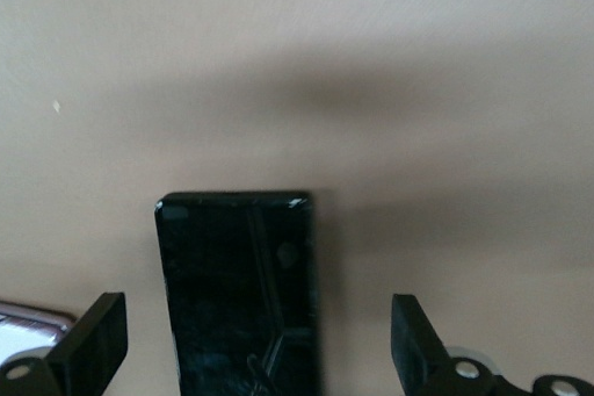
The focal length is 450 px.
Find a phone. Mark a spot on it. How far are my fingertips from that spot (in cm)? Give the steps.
Where the fingertips would meet: pixel (259, 304), depth ≈ 16.4 cm
Phone: pixel (236, 250), depth ≈ 19.7 cm
Forward = object depth - fingertip depth = 19.7 - 16.4 = 3.3 cm
Right of the fingertips ≈ -1.2 cm
Down from the fingertips ≈ -1.1 cm
Straight-line distance = √(forward² + right² + down²) = √(3.3² + (-1.2)² + (-1.1)²) = 3.7 cm
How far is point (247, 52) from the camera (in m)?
0.19
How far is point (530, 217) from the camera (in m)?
0.18
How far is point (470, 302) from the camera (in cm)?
19.9
